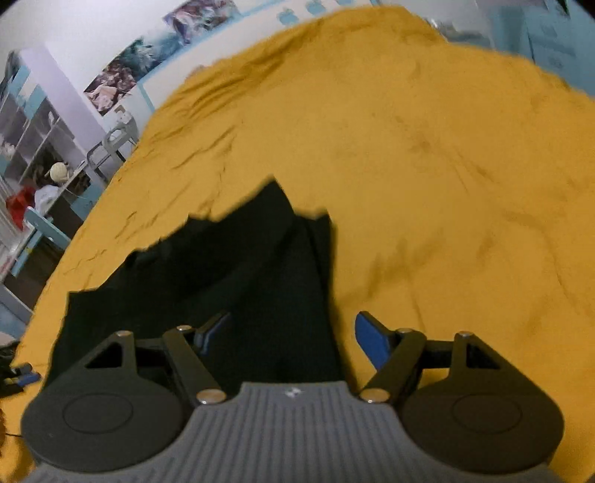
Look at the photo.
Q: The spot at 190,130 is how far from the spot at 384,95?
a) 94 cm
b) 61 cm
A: a) 94 cm
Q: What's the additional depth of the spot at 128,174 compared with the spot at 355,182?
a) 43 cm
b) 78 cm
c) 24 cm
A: b) 78 cm
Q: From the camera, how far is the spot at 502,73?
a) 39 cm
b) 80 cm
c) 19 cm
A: a) 39 cm
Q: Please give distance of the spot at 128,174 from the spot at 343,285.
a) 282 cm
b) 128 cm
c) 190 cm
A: b) 128 cm
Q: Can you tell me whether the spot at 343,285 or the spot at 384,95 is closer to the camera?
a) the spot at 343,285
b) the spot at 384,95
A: a) the spot at 343,285
